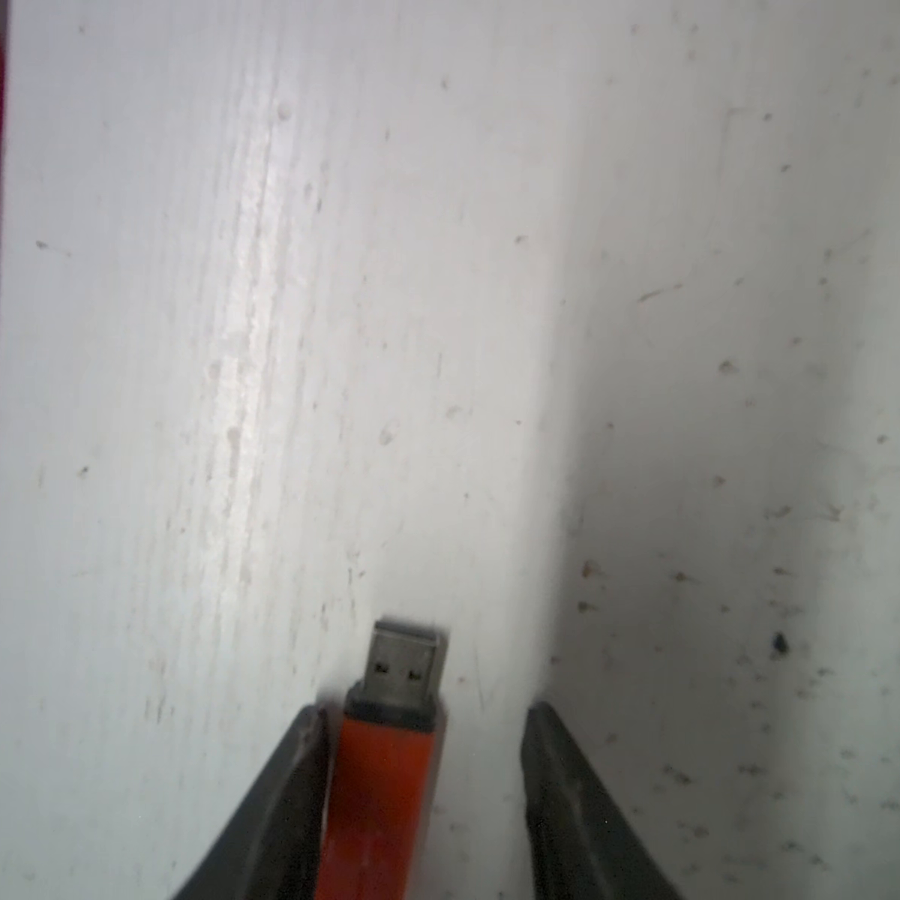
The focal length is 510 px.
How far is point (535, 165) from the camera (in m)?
0.089
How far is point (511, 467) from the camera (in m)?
0.093
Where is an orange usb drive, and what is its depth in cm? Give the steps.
Location: (390, 710)
Edge pixels: (335, 758), (428, 774)
Size in the image = sqrt((428 - 335)**2 + (774 - 758)**2) = 94 px
Real size ~ 1.7 cm
Depth = focal length * real size / size in the image = 510 * 1.7 / 94 = 9.2 cm
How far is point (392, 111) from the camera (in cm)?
8.8
